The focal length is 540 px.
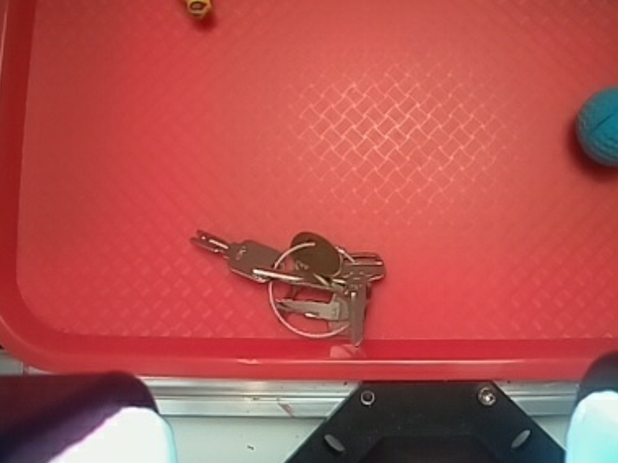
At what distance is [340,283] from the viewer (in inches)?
11.09

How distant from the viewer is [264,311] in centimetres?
29.3

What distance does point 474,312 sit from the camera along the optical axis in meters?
0.282

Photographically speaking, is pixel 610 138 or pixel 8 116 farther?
pixel 8 116

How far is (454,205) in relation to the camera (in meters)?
0.287

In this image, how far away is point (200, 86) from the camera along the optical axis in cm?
30.4

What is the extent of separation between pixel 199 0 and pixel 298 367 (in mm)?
204

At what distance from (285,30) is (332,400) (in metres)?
0.206

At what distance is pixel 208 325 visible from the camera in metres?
0.296

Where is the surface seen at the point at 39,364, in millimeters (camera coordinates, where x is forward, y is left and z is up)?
(295, 145, -72)

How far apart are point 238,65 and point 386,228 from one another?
4.88 inches

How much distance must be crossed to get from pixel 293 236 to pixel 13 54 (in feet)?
0.635

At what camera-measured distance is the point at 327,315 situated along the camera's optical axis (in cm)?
28.5

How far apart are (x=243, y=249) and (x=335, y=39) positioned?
0.128 m

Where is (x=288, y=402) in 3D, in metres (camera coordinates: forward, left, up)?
(0.290, 0.011, -0.091)

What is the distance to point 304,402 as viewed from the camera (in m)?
0.289

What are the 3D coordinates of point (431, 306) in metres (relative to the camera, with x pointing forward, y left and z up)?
(0.285, -0.065, -0.040)

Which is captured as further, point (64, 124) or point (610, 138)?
point (64, 124)

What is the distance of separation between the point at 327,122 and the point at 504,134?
3.86 inches

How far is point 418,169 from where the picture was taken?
0.950 feet
